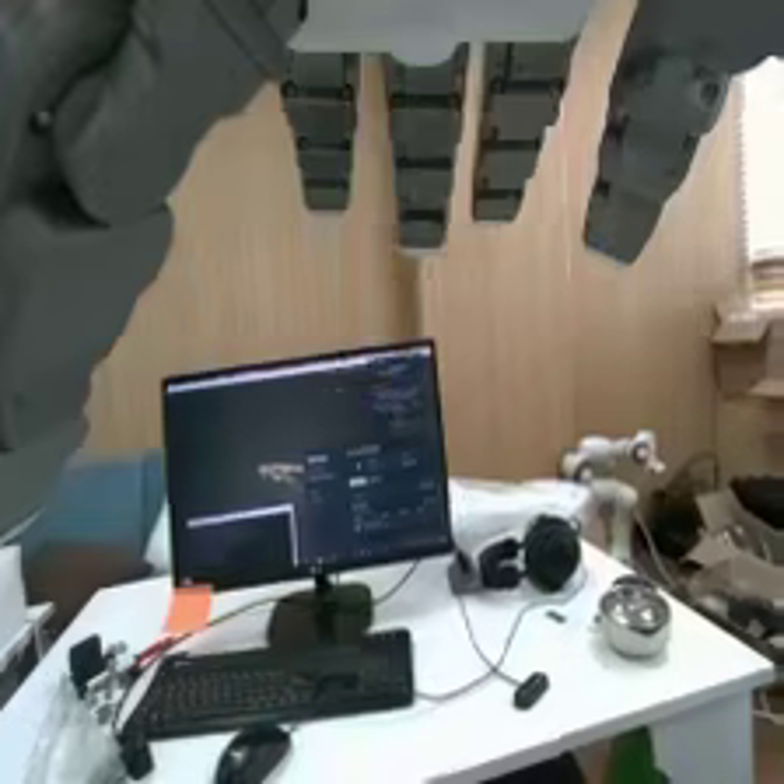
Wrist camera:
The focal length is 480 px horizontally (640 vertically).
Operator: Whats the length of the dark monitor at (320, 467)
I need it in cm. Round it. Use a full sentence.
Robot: End to end, the dark monitor at (320, 467) spans about 53 cm.
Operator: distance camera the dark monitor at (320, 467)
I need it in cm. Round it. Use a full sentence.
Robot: The range from the camera to the dark monitor at (320, 467) is 94 cm.
